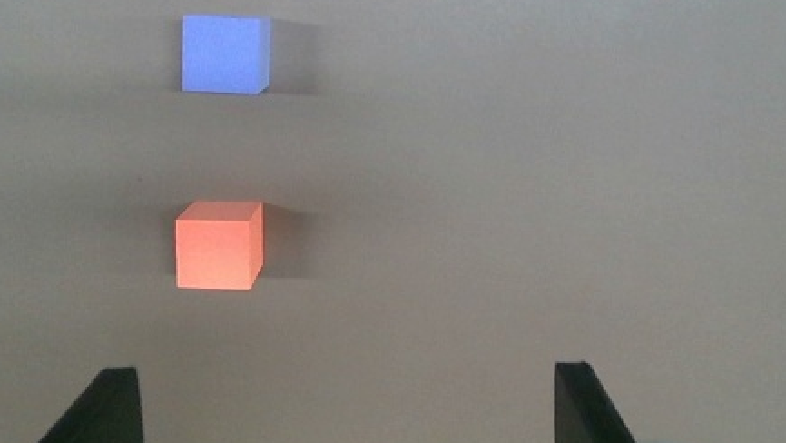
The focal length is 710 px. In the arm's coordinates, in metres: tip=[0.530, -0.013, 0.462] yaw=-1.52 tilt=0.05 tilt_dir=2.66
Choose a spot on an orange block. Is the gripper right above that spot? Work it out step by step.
Orange block: at (218, 235)
Going straight down, the gripper lands at: (390, 105)
Error right in the picture ≈ -0.142 m
Error up in the picture ≈ -0.099 m
Picture right, in the arm's axes = (cos(yaw), sin(yaw)) = (cos(-1.52), sin(-1.52)) = (0.051, -0.999)
Picture up, in the arm's axes = (-sin(yaw), cos(yaw)) = (0.999, 0.051)
Move = error right × picture right + error up × picture up = -0.142 × (0.051, -0.999) + (-0.099) × (0.999, 0.051) = (-0.106, 0.137) m
Target = tip + move = (0.530, -0.013) + (-0.106, 0.137) = (0.424, 0.124) m
Distance to move = √((-0.106)² + 0.137²) = 0.173 m
Lined up (within 0.02 m)? 0.173 ≥ 0.02, so no
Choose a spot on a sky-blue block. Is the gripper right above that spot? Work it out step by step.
Sky-blue block: at (222, 46)
Going straight down, the gripper lands at: (390, 105)
Error right in the picture ≈ -0.132 m
Error up in the picture ≈ 0.057 m
Picture right, in the arm's axes = (cos(yaw), sin(yaw)) = (cos(-1.52), sin(-1.52)) = (0.051, -0.999)
Picture up, in the arm's axes = (-sin(yaw), cos(yaw)) = (0.999, 0.051)
Move = error right × picture right + error up × picture up = -0.132 × (0.051, -0.999) + 0.057 × (0.999, 0.051) = (0.050, 0.135) m
Target = tip + move = (0.530, -0.013) + (0.050, 0.135) = (0.580, 0.122) m
Distance to move = √(0.050² + 0.135²) = 0.144 m
Lined up (within 0.02 m)? 0.144 ≥ 0.02, so no
